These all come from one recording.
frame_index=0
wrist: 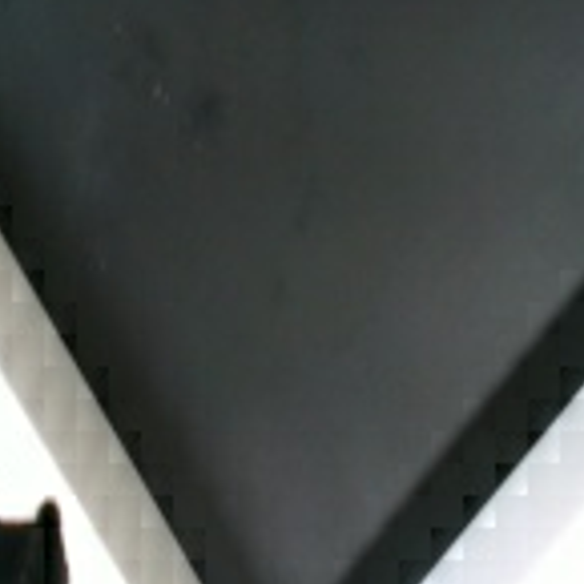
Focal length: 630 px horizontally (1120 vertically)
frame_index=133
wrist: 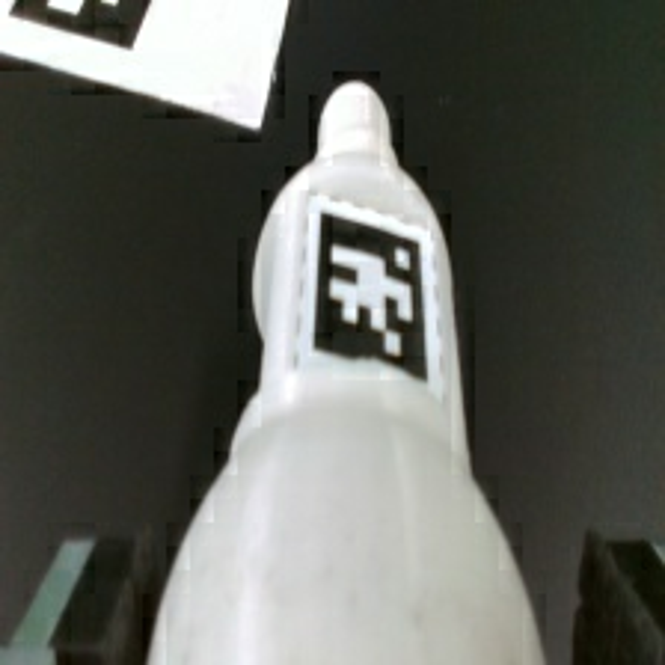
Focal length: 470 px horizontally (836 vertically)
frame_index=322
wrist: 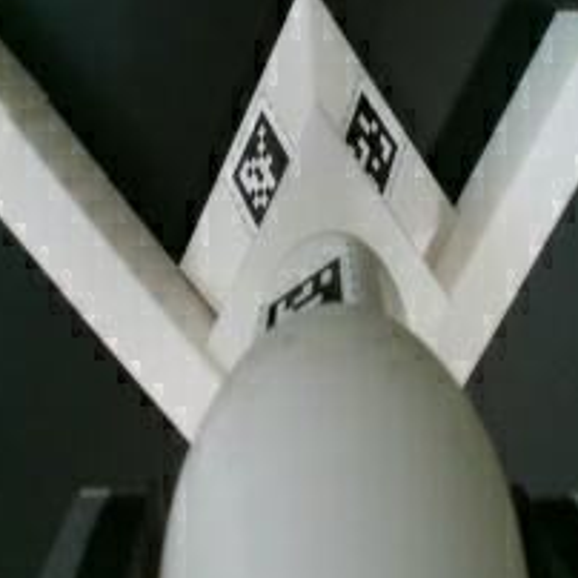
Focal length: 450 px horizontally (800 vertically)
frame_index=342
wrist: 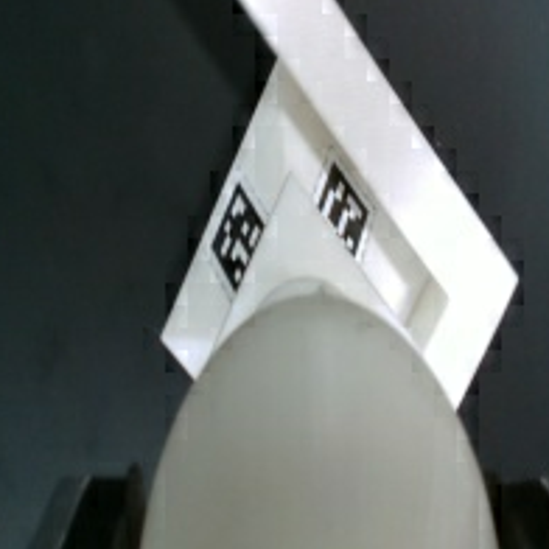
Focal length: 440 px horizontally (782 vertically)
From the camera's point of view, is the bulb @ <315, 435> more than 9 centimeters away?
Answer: nope
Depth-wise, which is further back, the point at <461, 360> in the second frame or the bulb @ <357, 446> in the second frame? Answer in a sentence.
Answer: That would be the point at <461, 360> in the second frame.
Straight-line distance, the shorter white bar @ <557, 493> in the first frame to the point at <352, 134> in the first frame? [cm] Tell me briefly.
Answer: About 9.1 centimeters apart.
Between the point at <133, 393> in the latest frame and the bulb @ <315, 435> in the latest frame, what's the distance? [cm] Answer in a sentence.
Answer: It comes to 16.1 centimeters.
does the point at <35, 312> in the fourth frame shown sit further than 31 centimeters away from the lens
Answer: nope
